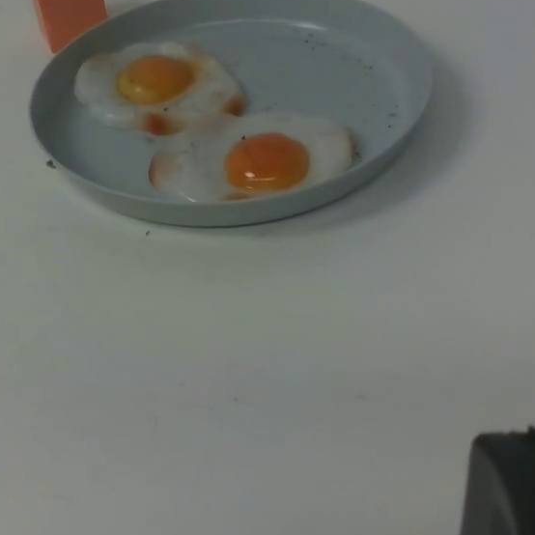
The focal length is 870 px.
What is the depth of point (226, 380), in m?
0.308
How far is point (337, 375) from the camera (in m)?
0.305
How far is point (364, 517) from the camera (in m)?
0.264
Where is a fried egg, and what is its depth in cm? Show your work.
Position in the image: (154, 86)
Edge pixels: (88, 107), (224, 68)
Size in the image = √((224 − 88)² + (107 − 68)²) = 141 px
Physical size ≈ 7.1 cm
Distance from the camera = focal length × physical size ÷ size in the image = 870 × 7.1 ÷ 141 = 43.8 cm
